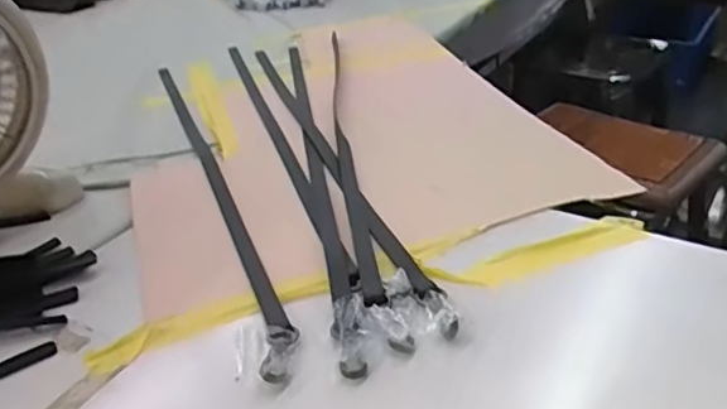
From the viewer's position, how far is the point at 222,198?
0.697m

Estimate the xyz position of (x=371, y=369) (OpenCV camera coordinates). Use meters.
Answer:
(0.006, 0.111, 0.483)

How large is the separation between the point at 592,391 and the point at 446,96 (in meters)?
0.438

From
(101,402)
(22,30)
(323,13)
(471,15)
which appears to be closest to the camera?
(101,402)

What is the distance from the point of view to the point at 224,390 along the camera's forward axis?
47.1 centimetres

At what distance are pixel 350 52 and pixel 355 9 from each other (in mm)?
288

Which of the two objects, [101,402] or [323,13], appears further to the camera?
[323,13]

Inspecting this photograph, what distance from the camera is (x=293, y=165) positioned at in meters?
0.730

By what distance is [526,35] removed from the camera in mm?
1366

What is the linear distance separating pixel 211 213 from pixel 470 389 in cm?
30.8

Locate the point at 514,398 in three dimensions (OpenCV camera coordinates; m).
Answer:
(0.103, 0.132, 0.489)

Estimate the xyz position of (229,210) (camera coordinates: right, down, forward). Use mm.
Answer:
(-128, 5, 679)

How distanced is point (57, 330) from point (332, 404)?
0.234 metres

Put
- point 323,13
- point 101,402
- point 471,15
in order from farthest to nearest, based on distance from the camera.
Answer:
point 323,13 > point 471,15 > point 101,402

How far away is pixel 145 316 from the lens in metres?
0.540

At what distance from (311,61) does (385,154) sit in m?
0.334

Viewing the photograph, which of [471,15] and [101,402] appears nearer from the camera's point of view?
[101,402]

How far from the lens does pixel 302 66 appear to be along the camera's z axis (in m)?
1.010

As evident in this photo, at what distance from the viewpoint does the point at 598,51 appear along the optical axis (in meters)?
1.679

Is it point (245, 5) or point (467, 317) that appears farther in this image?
point (245, 5)

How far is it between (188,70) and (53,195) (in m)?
0.389

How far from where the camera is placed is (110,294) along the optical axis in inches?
22.83

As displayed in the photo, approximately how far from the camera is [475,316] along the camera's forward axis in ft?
1.671
